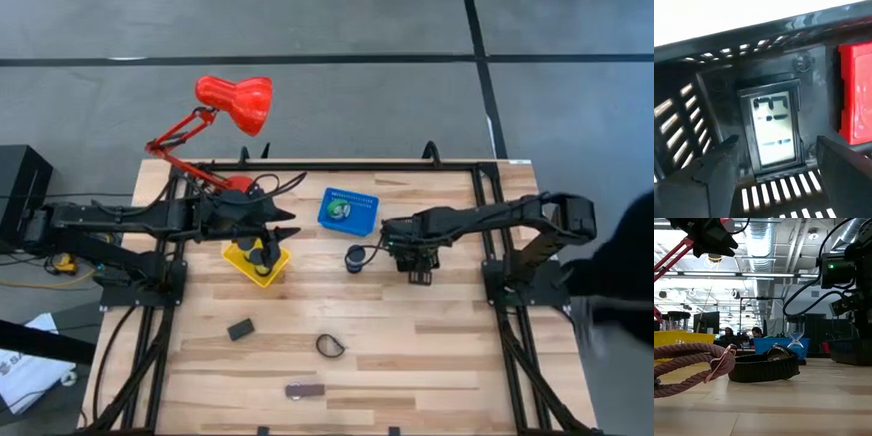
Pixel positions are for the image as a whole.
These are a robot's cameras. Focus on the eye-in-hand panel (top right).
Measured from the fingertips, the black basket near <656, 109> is 6 centimeters away.
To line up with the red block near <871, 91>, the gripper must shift right.
